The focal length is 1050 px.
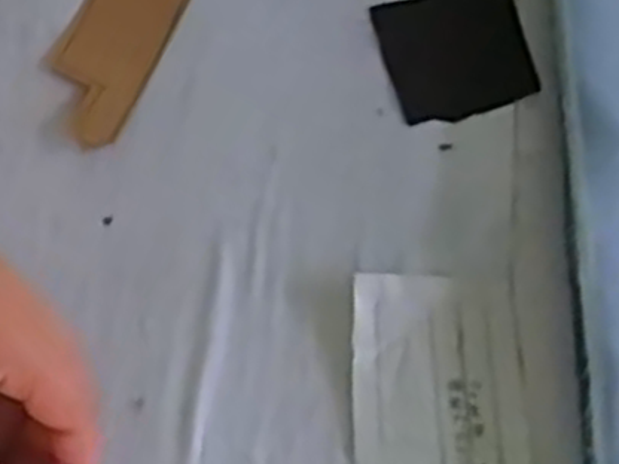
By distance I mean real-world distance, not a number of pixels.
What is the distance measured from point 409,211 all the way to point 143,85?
114 millimetres

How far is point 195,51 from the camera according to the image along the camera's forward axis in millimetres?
422

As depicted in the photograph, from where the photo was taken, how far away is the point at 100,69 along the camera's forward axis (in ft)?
1.346

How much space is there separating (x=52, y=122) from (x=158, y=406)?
0.386ft

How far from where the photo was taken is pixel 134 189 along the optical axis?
395 millimetres

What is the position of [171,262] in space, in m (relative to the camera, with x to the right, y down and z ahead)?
(-0.051, 0.011, 0.389)

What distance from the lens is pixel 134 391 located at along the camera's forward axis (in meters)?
0.373

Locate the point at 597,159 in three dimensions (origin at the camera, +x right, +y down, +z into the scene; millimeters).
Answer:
(101, -27, 398)

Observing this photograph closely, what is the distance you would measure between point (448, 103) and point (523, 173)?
1.51 inches

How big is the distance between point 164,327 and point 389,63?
13.9cm

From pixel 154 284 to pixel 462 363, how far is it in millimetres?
112

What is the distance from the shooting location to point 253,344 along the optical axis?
385 mm

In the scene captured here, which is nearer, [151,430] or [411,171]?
[151,430]

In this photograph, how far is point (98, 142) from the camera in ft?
1.314

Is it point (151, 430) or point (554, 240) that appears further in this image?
point (554, 240)

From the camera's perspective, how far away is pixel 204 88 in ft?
1.362

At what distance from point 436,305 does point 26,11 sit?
0.200 m

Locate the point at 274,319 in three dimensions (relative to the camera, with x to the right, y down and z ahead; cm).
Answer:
(-1.3, 3.1, 38.8)

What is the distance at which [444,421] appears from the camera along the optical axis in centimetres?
38.2

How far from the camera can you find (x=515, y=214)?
414 mm
